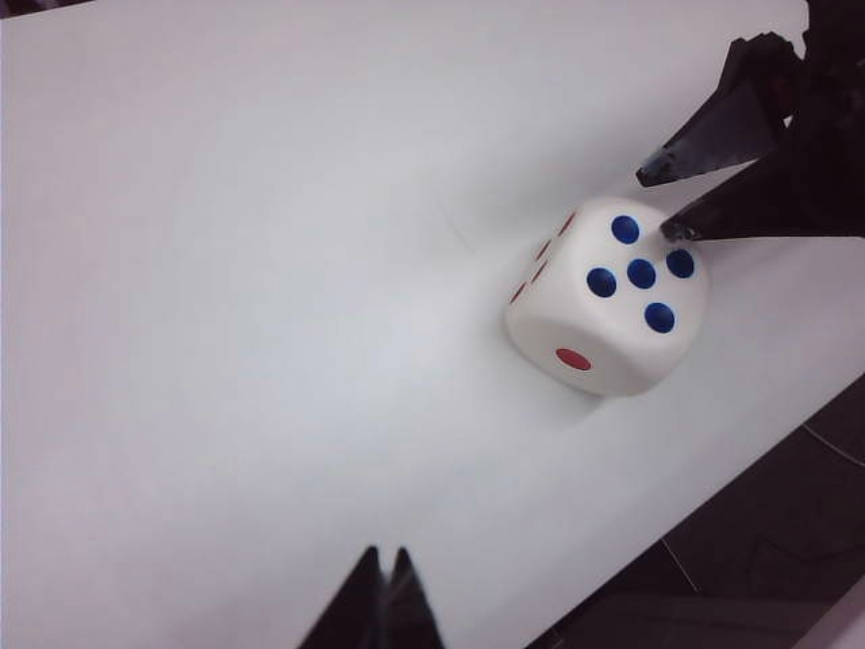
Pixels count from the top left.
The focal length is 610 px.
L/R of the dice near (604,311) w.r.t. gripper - right
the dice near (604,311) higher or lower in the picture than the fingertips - higher
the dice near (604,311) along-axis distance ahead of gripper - 19.2 cm
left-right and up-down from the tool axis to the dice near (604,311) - right by 8.3 cm; down by 5.5 cm
